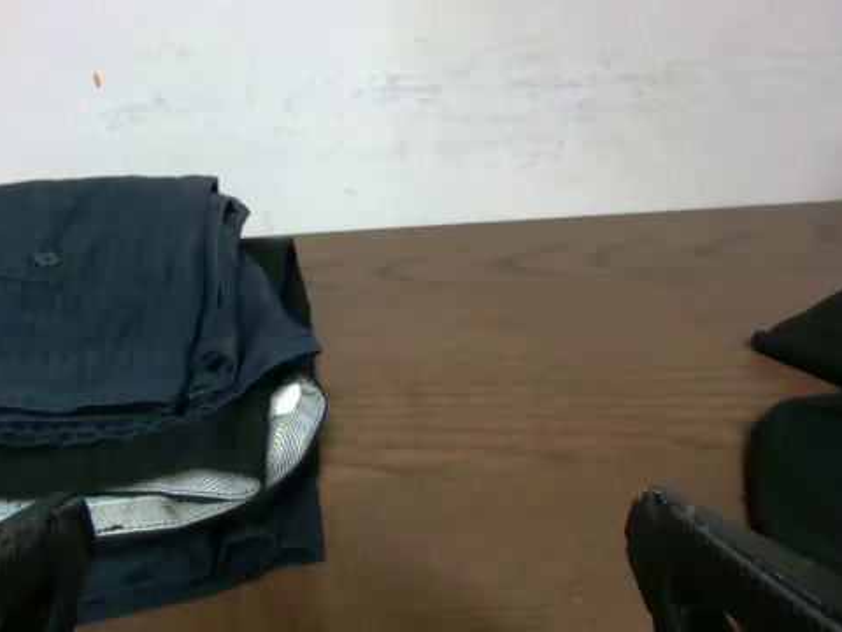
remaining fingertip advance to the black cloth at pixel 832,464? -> About 6.6 inches.
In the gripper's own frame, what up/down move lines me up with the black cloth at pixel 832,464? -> 5.2 inches down.
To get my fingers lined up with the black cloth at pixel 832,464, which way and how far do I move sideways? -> 10.0 inches right.
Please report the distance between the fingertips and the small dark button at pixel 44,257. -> About 11.7 inches.
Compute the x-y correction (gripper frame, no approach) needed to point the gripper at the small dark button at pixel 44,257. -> 7.1 inches left / 1.5 inches down.
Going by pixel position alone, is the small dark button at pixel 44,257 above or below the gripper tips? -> Above.
